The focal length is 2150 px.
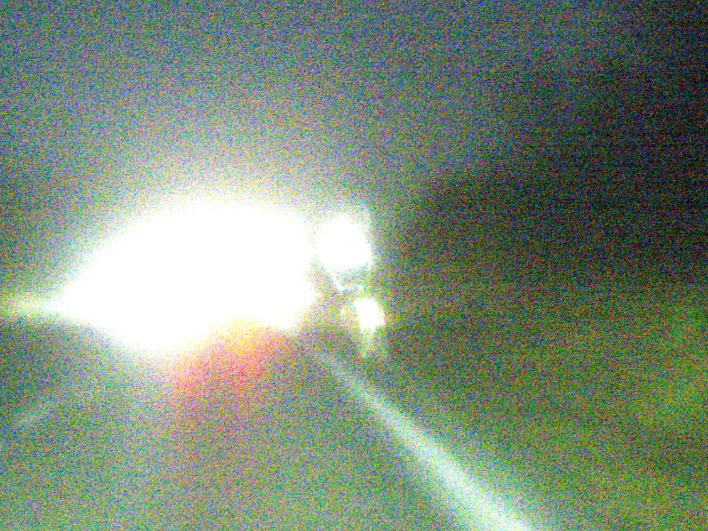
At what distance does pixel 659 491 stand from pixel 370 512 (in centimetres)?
287

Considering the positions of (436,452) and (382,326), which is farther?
(382,326)

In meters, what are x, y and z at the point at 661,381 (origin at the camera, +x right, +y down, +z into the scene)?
(4.05, 1.52, 28.53)

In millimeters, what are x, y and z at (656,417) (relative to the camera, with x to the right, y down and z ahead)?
(3535, 1764, 25345)

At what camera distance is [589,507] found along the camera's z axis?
14480 millimetres

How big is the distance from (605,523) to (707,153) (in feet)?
65.2

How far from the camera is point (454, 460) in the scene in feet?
56.9

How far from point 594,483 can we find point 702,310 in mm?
16599

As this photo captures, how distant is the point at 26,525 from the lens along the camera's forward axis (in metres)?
12.5

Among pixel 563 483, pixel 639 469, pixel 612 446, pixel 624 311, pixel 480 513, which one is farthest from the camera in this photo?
pixel 624 311

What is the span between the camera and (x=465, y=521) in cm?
1351

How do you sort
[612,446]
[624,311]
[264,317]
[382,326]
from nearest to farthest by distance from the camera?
1. [612,446]
2. [624,311]
3. [382,326]
4. [264,317]

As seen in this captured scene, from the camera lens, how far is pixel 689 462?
1897cm

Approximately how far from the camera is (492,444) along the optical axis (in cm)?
1981

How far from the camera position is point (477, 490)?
15.1 metres

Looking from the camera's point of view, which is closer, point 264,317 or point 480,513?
point 480,513

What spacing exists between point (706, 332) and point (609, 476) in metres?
13.8

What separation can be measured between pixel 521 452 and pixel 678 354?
1145 centimetres

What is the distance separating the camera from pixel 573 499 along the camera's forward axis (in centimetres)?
1459

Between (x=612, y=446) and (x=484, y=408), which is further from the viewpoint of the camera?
(x=484, y=408)

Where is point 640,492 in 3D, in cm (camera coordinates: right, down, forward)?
(201, 158, 1519)

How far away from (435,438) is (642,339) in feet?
46.5

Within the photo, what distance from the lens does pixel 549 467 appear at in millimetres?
17656
